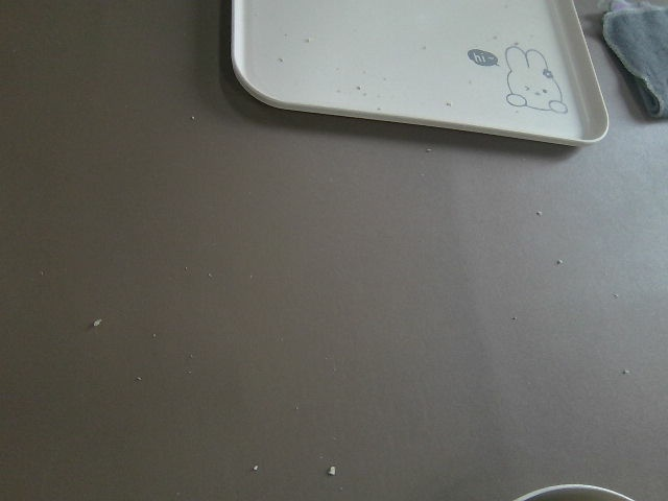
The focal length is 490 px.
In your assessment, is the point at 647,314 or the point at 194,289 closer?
the point at 194,289

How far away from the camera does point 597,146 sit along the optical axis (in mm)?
407

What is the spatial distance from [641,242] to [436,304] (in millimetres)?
196

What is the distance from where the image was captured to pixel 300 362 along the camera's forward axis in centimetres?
27.2

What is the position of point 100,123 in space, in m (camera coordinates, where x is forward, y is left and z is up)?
(0.284, 0.137, 0.076)

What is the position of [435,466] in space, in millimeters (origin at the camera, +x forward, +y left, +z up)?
(275, -57, -120)

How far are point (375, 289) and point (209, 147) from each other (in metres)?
0.135

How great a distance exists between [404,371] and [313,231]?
0.330 feet

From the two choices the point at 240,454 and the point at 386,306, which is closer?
the point at 240,454

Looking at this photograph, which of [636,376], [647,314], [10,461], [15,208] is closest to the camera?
[10,461]

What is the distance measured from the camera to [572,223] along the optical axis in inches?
14.50

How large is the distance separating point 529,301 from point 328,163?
0.166 meters

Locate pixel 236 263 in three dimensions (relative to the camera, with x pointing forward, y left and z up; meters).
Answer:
(0.280, 0.057, -0.006)

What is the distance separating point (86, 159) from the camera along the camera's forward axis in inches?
10.80

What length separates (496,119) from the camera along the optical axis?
379 millimetres

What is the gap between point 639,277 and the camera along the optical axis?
0.371 meters

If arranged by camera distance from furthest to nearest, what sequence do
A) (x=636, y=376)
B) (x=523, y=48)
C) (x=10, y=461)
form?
(x=523, y=48) > (x=636, y=376) > (x=10, y=461)

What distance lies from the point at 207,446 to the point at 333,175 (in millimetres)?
178

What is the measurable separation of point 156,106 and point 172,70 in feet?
0.098

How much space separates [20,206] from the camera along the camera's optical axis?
0.255 meters

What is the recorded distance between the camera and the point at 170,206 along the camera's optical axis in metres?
0.280

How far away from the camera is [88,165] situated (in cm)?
27.3

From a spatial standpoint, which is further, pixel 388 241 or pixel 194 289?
pixel 388 241
